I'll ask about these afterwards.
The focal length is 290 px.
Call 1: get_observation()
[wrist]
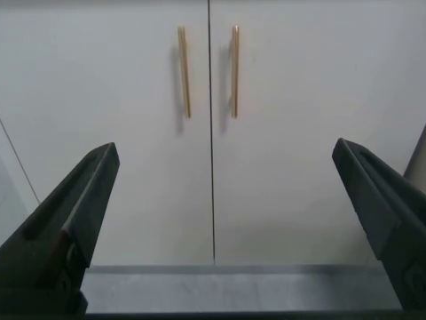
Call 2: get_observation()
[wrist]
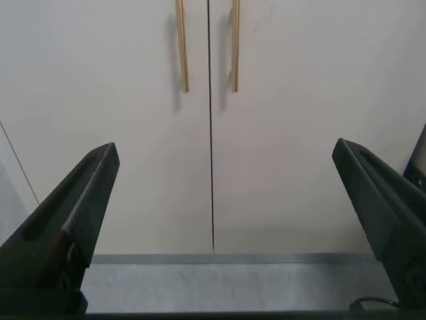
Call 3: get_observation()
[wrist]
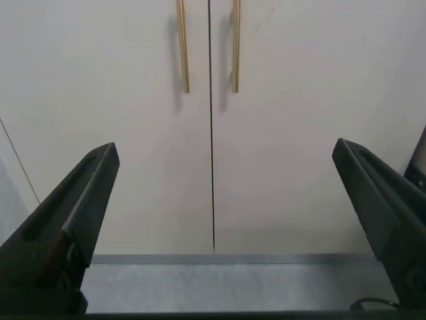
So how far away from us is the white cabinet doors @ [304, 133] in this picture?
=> Approximately 51.8 cm
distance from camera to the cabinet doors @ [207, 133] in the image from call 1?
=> Approximately 51.6 cm
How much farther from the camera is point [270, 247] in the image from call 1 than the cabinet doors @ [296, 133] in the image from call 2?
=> 18.0 cm
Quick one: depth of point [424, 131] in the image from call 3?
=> Approximately 53.9 cm
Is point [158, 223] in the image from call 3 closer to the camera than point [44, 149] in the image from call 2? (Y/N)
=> N
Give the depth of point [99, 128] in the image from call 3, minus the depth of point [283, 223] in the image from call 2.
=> -14.3 cm
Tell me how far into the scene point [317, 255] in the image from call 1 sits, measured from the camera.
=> Approximately 71.5 cm
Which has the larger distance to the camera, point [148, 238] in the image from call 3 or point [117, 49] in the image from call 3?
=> Point [148, 238] in the image from call 3
